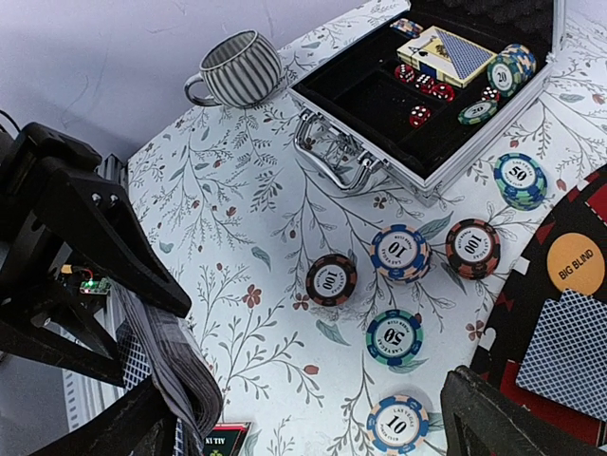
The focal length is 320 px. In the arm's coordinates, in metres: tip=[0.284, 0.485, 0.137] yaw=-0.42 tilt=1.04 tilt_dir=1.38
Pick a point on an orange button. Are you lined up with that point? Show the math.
Orange button: at (576, 263)
Where the gripper would land if it went straight down: (379, 396)
Error right in the picture ≈ 0.156 m
Error up in the picture ≈ 0.061 m
Picture right, in the arm's axes = (cos(yaw), sin(yaw)) = (cos(-0.42), sin(-0.42)) = (0.913, -0.408)
Picture up, in the arm's axes = (-sin(yaw), cos(yaw)) = (0.408, 0.913)
Move = error right × picture right + error up × picture up = 0.156 × (0.913, -0.408) + 0.061 × (0.408, 0.913) = (0.167, -0.008) m
New position = tip + move = (0.284, 0.485) + (0.167, -0.008) = (0.451, 0.477) m
Distance to move = √(0.167² + (-0.008)²) = 0.167 m
Lined up (within 0.02 m)? 0.167 ≥ 0.02, so no
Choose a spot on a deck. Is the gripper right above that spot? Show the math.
Deck: at (172, 371)
Where the gripper would land if it went straight down: (379, 396)
Error right in the picture ≈ -0.043 m
Error up in the picture ≈ 0.005 m
Picture right, in the arm's axes = (cos(yaw), sin(yaw)) = (cos(-0.42), sin(-0.42)) = (0.913, -0.408)
Picture up, in the arm's axes = (-sin(yaw), cos(yaw)) = (0.408, 0.913)
Move = error right × picture right + error up × picture up = -0.043 × (0.913, -0.408) + 0.005 × (0.408, 0.913) = (-0.037, 0.022) m
New position = tip + move = (0.284, 0.485) + (-0.037, 0.022) = (0.247, 0.507) m
Distance to move = √((-0.037)² + 0.022²) = 0.043 m
Lined up (within 0.02 m)? 0.043 ≥ 0.02, so no
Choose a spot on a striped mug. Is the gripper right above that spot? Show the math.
Striped mug: at (232, 69)
Where the gripper would land if it went straight down: (379, 396)
Error right in the picture ≈ -0.109 m
Error up in the picture ≈ 0.334 m
Picture right, in the arm's axes = (cos(yaw), sin(yaw)) = (cos(-0.42), sin(-0.42)) = (0.913, -0.408)
Picture up, in the arm's axes = (-sin(yaw), cos(yaw)) = (0.408, 0.913)
Move = error right × picture right + error up × picture up = -0.109 × (0.913, -0.408) + 0.334 × (0.408, 0.913) = (0.037, 0.349) m
New position = tip + move = (0.284, 0.485) + (0.037, 0.349) = (0.321, 0.834) m
Distance to move = √(0.037² + 0.349²) = 0.351 m
Lined up (within 0.02 m)? 0.351 ≥ 0.02, so no
